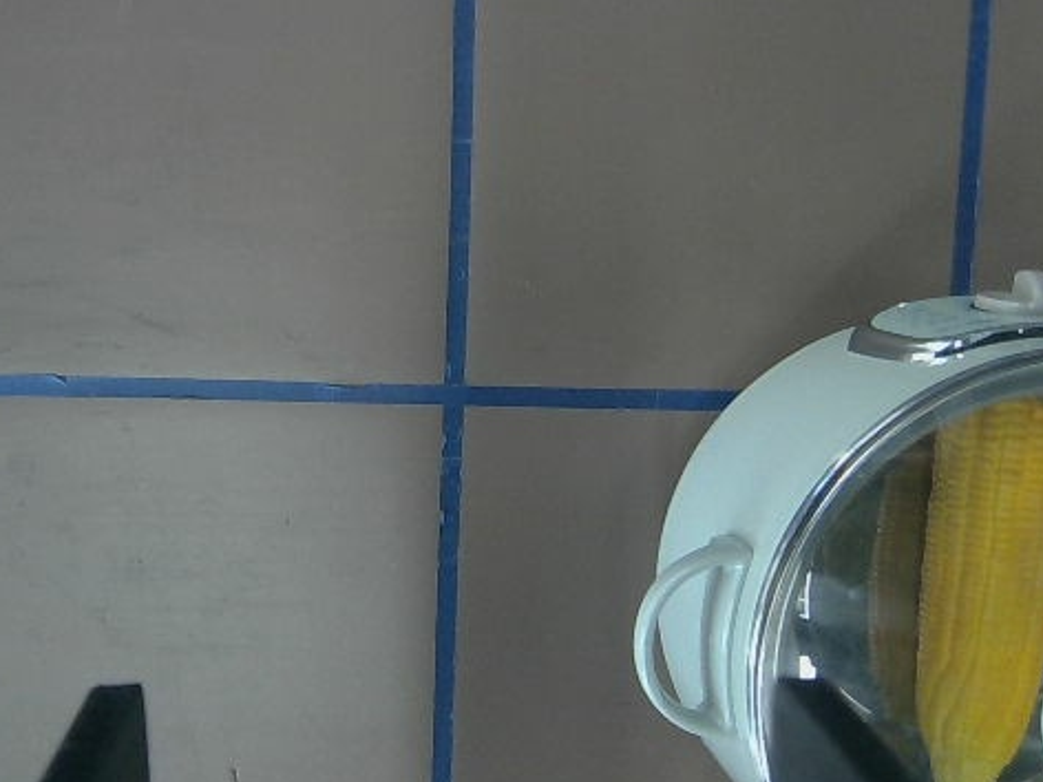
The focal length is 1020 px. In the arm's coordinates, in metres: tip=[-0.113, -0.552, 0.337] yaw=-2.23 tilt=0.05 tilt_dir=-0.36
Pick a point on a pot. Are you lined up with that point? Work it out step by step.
Pot: at (794, 465)
Going straight down, the gripper lands at: (406, 413)
Gap right in the image ≈ 0.141 m
Gap up in the image ≈ -0.006 m
Image right, in the arm's axes = (cos(yaw), sin(yaw)) = (cos(-2.23), sin(-2.23)) = (-0.612, -0.790)
Image up, in the arm's axes = (-sin(yaw), cos(yaw)) = (0.790, -0.612)
Move = gap right × image right + gap up × image up = 0.141 × (-0.612, -0.790) + (-0.006) × (0.790, -0.612) = (-0.091, -0.108) m
Target = tip + move = (-0.113, -0.552) + (-0.091, -0.108) = (-0.204, -0.660) m
Distance to move = √((-0.091)² + (-0.108)²) = 0.141 m
Lined up (within 0.02 m)? 0.141 ≥ 0.02, so no
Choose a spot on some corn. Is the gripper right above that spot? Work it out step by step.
Corn: at (995, 537)
Going straight down, the gripper lands at: (406, 413)
Gap right in the image ≈ 0.230 m
Gap up in the image ≈ -0.041 m
Image right, in the arm's axes = (cos(yaw), sin(yaw)) = (cos(-2.23), sin(-2.23)) = (-0.612, -0.790)
Image up, in the arm's axes = (-sin(yaw), cos(yaw)) = (0.790, -0.612)
Move = gap right × image right + gap up × image up = 0.230 × (-0.612, -0.790) + (-0.041) × (0.790, -0.612) = (-0.173, -0.157) m
Target = tip + move = (-0.113, -0.552) + (-0.173, -0.157) = (-0.286, -0.709) m
Distance to move = √((-0.173)² + (-0.157)²) = 0.234 m
Lined up (within 0.02 m)? 0.234 ≥ 0.02, so no
